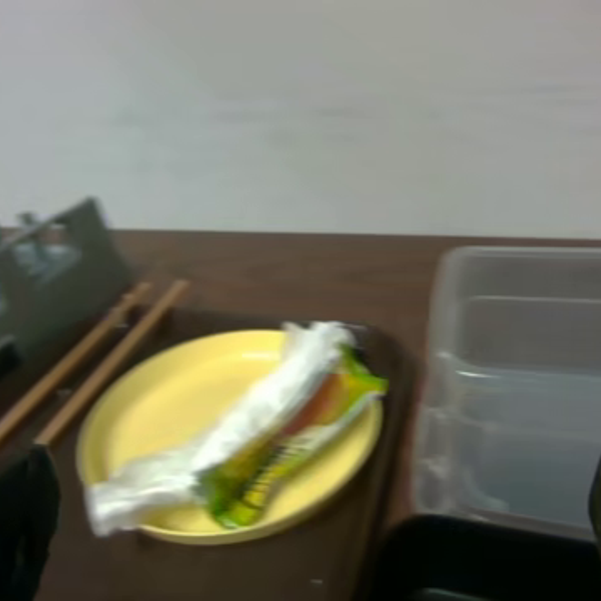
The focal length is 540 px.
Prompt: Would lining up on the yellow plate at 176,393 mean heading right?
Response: No

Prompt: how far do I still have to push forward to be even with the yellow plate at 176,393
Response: 25.5 centimeters

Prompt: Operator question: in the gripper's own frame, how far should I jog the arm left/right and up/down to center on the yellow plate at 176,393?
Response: Left: 10.4 centimeters; down: 15.4 centimeters

